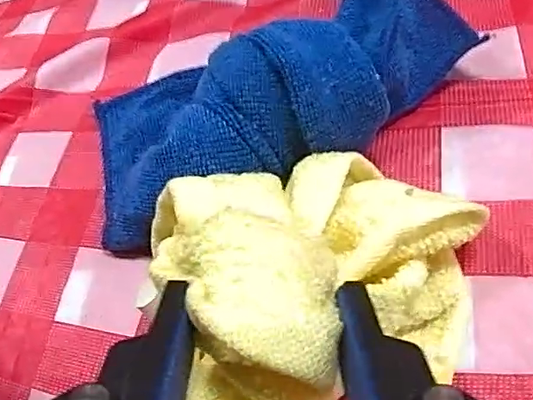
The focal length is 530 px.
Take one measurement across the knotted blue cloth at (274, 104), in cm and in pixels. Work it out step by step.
Actual size ≈ 15.1 cm
Edges: (103, 186), (461, 16)
Size in pixels = √((461 - 103)² + (186 - 16)²) = 396 px
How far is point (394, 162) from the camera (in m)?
0.174
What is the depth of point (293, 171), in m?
0.144
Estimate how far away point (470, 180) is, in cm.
16.2
